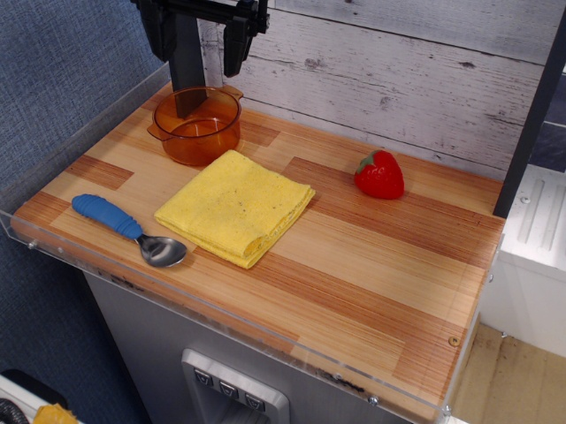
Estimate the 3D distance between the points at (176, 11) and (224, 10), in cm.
3.6
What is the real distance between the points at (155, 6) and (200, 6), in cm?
3.1
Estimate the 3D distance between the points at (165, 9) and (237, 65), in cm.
6.3
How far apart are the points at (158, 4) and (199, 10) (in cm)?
2.8
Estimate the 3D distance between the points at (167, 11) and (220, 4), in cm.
3.9
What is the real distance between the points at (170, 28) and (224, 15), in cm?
5.6
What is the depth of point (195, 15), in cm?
37.9
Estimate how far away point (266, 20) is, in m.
0.374
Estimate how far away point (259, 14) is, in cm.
36.8
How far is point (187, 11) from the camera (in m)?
0.378
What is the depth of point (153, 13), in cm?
37.5
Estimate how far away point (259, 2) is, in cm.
36.1
